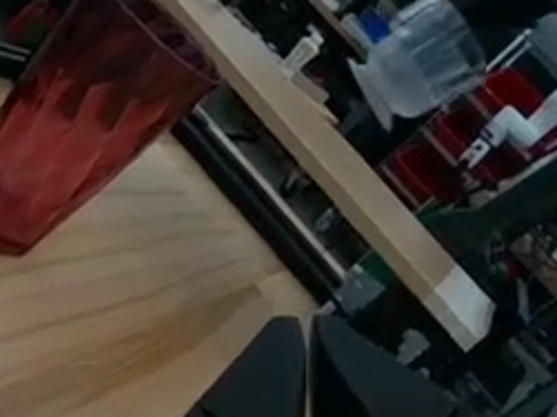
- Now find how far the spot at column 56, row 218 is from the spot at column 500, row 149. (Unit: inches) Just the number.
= 93.8
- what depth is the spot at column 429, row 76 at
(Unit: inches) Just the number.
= 22.7
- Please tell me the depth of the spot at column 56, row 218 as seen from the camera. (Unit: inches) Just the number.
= 16.4
